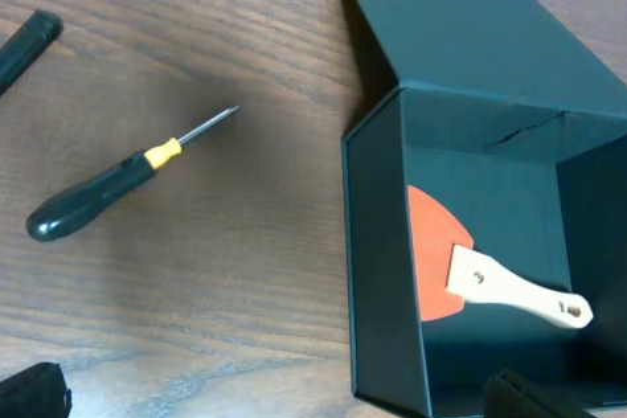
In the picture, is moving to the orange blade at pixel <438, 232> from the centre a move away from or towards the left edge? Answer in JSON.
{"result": "away from"}
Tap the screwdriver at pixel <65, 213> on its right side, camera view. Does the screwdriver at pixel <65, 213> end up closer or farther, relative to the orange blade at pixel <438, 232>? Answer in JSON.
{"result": "farther"}
